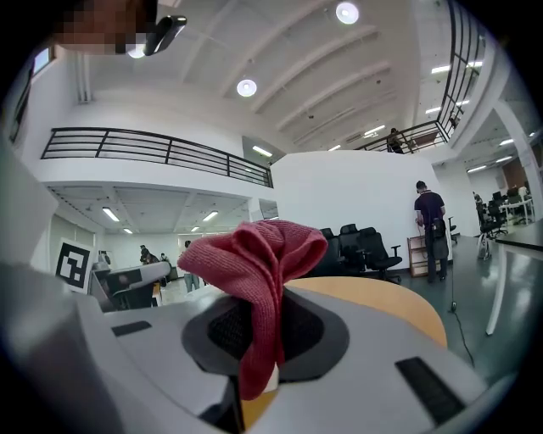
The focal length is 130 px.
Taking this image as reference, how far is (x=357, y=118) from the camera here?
445.3cm

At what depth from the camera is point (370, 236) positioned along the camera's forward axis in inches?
84.92

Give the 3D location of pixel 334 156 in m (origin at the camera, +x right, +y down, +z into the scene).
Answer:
(1.673, -1.719, 2.839)

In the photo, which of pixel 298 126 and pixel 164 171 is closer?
pixel 164 171

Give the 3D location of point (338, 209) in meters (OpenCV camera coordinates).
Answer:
(1.667, -0.329, 2.827)

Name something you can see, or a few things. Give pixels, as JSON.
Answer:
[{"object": "standing person", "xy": [429, 225]}, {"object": "table", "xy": [386, 297]}, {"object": "cloth", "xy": [254, 253]}]

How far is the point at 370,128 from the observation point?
191.67 inches

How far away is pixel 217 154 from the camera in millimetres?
3201

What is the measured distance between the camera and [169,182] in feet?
6.883

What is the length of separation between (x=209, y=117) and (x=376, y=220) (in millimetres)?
5456

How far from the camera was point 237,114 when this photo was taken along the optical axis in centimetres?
391.7

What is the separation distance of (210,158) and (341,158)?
11.077ft

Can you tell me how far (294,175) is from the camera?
3644 mm

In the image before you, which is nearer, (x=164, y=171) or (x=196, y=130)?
(x=164, y=171)

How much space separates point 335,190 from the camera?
287.1 centimetres

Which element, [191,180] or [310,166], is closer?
[191,180]

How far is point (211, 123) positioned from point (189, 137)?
3.424ft

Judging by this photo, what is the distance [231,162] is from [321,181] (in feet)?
8.441
